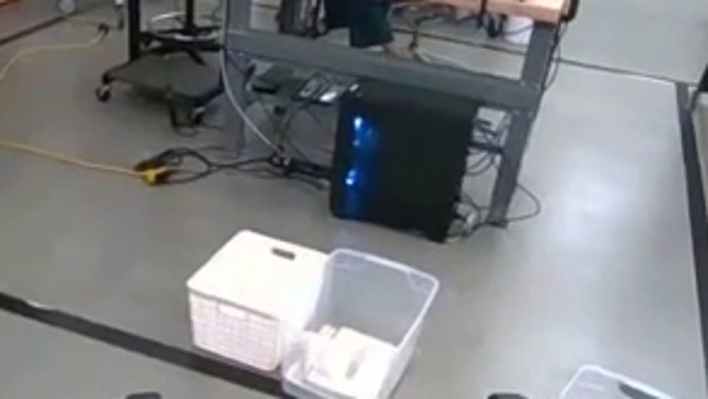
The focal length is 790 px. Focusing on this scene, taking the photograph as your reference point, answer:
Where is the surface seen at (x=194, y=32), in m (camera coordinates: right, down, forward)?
(-0.945, -0.969, 4.669)

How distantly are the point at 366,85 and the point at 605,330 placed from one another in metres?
1.323

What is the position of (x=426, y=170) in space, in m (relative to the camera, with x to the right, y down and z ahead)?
(0.275, -0.107, 3.212)

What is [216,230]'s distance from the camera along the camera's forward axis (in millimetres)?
3080

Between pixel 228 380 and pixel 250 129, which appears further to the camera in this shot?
pixel 250 129

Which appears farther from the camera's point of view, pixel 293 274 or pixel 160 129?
pixel 160 129

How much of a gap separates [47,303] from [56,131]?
144.7 cm

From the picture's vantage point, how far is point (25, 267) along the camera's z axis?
266.5cm

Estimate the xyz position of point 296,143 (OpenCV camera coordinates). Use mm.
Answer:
(-287, -258, 3801)

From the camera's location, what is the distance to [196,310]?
233.4 cm

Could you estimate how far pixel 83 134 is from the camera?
3.718 metres

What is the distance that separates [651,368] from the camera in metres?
2.670

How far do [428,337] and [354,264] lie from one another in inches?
14.64

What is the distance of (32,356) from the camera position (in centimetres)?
224.3

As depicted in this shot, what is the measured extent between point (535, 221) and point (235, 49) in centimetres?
152.4

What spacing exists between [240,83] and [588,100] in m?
2.341

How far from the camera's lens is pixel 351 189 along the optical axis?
3.319m

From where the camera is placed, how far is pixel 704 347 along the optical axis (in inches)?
111.12

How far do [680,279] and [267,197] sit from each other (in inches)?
66.56

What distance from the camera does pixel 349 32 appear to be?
153.54 inches
